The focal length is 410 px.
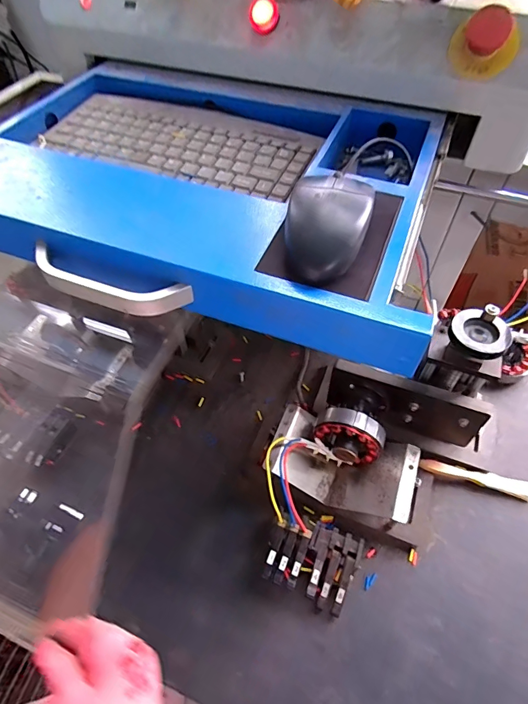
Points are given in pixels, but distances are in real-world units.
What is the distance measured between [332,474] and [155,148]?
1.447 feet

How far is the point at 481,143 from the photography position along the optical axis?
0.433m

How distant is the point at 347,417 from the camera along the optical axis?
51.0cm

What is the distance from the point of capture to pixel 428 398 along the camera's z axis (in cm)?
50.6

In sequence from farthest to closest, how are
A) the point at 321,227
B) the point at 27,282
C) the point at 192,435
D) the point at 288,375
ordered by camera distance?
1. the point at 27,282
2. the point at 288,375
3. the point at 192,435
4. the point at 321,227

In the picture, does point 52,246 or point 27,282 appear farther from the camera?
point 27,282

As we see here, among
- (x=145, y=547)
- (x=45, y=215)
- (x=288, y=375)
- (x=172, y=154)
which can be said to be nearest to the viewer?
(x=45, y=215)

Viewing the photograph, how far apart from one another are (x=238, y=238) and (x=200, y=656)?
42.6 cm

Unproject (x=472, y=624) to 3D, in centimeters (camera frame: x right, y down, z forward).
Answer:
(23.3, 30.4, 46.2)

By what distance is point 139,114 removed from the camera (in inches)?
18.01

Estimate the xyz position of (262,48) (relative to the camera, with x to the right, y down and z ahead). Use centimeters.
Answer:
(-0.1, -32.6, 44.6)

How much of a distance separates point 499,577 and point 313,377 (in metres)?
0.349

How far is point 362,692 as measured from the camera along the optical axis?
0.435 meters

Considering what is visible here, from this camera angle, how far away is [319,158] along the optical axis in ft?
1.251

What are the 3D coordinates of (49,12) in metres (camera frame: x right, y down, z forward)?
(-0.256, -0.404, 0.493)

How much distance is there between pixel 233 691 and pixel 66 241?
17.89 inches

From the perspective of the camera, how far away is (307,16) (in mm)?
423

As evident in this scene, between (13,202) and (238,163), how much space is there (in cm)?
20.1

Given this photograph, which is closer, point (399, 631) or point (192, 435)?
point (399, 631)

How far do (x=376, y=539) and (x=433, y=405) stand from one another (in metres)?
0.184

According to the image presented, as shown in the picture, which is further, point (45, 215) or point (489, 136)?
point (489, 136)

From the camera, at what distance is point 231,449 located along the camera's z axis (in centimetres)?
58.9

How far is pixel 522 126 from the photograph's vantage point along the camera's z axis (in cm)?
41.3
